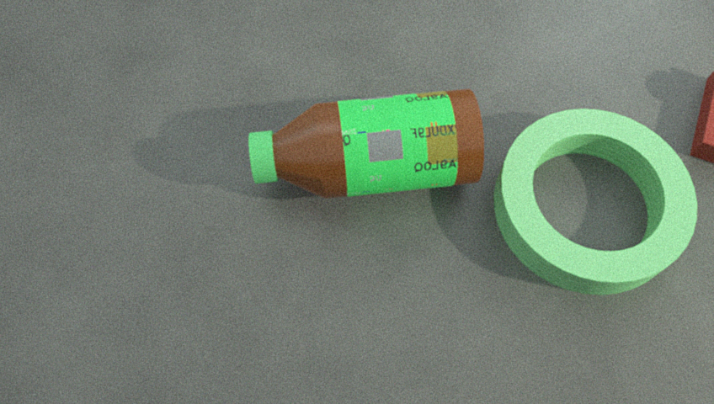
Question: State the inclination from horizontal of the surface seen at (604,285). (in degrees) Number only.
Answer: 89

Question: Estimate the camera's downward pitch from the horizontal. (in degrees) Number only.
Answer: 65

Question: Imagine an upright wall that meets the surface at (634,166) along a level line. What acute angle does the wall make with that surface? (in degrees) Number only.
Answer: 0

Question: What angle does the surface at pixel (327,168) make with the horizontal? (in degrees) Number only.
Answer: 50

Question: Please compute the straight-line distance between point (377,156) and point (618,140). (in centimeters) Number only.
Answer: 15

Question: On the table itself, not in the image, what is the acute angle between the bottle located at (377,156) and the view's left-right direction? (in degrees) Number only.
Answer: 7

